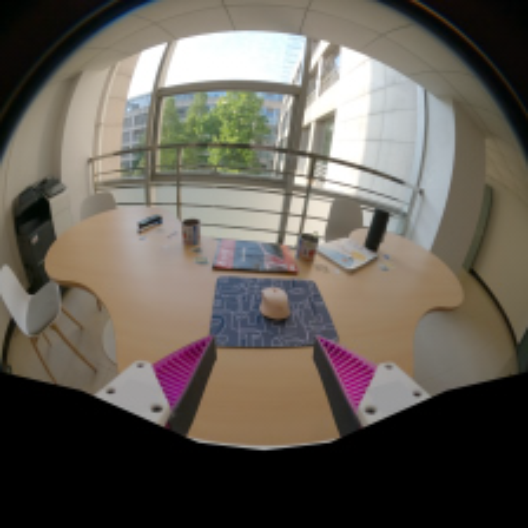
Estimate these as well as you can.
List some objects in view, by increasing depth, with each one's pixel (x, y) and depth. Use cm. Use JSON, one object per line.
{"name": "dark blue patterned placemat", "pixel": [236, 321], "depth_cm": 47.1}
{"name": "beige computer mouse", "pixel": [274, 302], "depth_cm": 48.7}
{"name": "patterned mug", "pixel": [307, 243], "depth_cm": 71.9}
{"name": "patterned mug", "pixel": [189, 227], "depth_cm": 72.0}
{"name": "magazine", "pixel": [239, 255], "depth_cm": 72.4}
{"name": "magazine", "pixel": [345, 253], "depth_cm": 83.2}
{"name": "black cylindrical speaker", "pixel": [380, 220], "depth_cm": 86.0}
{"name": "white chair", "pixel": [345, 215], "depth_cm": 162.5}

